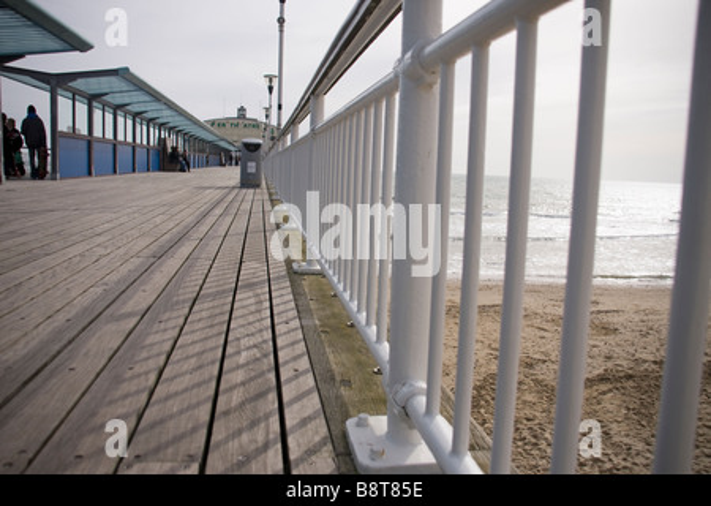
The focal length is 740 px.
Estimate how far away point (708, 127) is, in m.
1.556
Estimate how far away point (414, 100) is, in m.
2.334
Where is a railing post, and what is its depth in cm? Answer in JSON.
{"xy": [310, 187], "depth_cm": 464.0}
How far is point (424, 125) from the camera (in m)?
2.328
